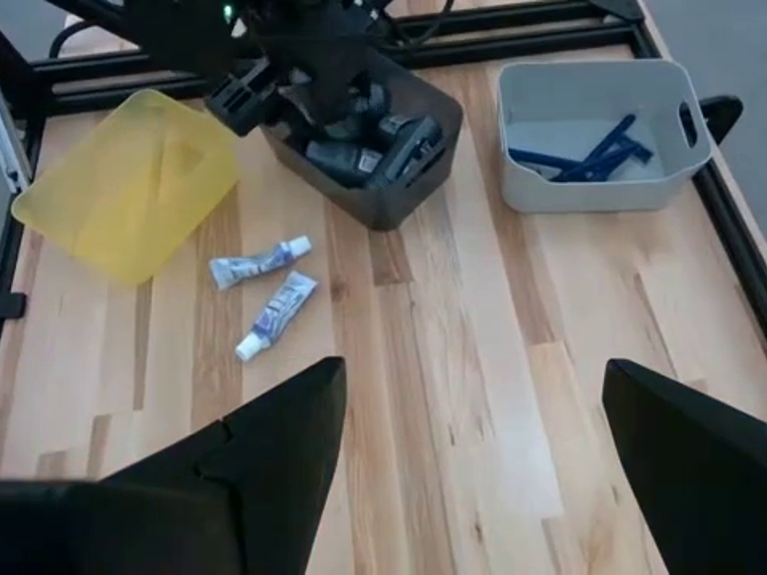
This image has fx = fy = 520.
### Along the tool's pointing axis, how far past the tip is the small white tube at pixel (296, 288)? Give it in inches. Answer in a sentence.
Moving straight along its axis, the tool tip reaches the level of the small white tube at pixel (296, 288) after 14.7 in.

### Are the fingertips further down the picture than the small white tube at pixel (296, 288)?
Yes.

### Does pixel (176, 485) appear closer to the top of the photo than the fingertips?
No.

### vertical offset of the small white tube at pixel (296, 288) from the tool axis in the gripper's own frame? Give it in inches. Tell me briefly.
Shift 4.6 in down.

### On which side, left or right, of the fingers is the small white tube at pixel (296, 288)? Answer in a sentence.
With respect to the fingers, the small white tube at pixel (296, 288) is located on the left.

